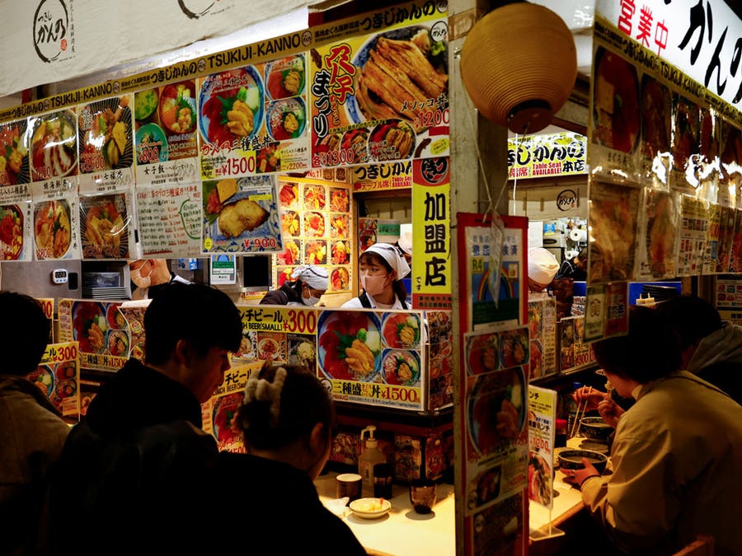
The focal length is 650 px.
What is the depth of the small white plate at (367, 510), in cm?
308.4
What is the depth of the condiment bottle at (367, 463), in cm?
332.2
